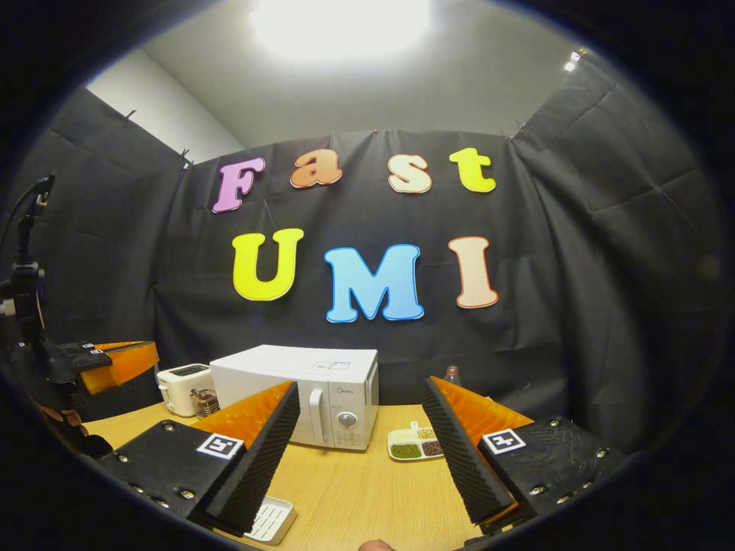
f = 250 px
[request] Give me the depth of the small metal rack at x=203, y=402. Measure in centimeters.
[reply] 49.7 centimeters
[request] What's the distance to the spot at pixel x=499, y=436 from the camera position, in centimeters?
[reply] 6.5 centimeters
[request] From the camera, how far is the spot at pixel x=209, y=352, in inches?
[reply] 32.9 inches
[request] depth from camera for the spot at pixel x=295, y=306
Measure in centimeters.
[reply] 86.4 centimeters
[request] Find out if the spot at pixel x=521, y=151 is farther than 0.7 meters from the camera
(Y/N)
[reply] Y
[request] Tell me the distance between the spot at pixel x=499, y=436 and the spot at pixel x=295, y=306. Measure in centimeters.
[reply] 86.1 centimeters
